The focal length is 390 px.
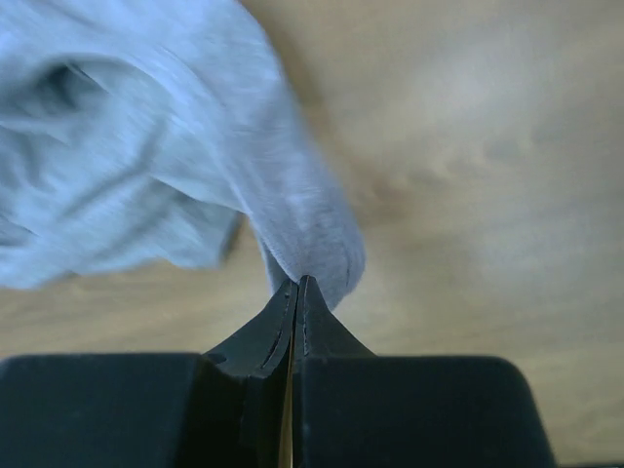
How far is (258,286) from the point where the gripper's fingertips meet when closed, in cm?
11.4

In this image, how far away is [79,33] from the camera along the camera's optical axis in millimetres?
230

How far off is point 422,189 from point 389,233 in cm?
3.2

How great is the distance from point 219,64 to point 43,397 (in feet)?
0.712

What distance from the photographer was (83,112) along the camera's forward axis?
24.8 cm

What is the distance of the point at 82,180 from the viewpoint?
0.250 meters

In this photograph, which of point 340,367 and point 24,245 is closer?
point 340,367

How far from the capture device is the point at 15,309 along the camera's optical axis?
328 mm

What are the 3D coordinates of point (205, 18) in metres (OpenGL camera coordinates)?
(-0.063, 0.126, -0.220)

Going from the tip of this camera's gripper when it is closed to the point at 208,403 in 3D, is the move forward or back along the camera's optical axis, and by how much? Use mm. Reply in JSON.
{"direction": "back", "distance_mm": 112}

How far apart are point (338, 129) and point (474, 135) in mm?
74

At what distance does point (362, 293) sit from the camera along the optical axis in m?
0.239

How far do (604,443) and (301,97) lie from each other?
0.866 ft

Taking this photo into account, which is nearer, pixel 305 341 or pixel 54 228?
pixel 305 341

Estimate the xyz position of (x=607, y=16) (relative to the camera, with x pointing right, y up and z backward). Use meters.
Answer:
(0.138, 0.103, -0.179)

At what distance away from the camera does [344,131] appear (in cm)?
22.2

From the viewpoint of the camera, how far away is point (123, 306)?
11.57 inches

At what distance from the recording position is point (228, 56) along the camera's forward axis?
0.216m

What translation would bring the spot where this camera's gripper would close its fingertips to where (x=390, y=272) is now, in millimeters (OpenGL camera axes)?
(51, -2, -83)

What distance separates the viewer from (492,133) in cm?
20.2

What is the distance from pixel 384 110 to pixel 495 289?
11.8cm

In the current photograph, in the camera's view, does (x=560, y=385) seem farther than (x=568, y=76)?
Yes

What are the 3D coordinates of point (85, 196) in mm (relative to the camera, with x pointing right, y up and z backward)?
(-151, 27, -252)

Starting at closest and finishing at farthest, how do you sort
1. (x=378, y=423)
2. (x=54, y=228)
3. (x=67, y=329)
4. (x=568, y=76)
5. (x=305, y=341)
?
(x=378, y=423) < (x=305, y=341) < (x=568, y=76) < (x=54, y=228) < (x=67, y=329)

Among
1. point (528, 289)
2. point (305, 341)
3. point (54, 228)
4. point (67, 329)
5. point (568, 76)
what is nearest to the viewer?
point (305, 341)

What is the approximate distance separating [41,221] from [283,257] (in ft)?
0.683

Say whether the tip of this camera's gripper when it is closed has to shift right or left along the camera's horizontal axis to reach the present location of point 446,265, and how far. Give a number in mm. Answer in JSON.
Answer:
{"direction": "right", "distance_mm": 81}
